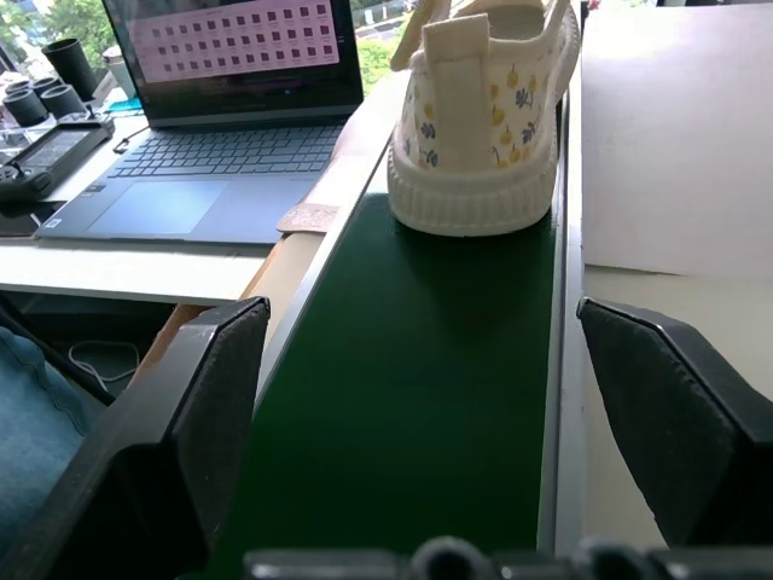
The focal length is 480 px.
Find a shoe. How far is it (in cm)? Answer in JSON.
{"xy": [474, 148], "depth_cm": 17.6}
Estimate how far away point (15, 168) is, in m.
0.565
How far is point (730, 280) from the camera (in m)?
0.213
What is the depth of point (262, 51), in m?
0.505
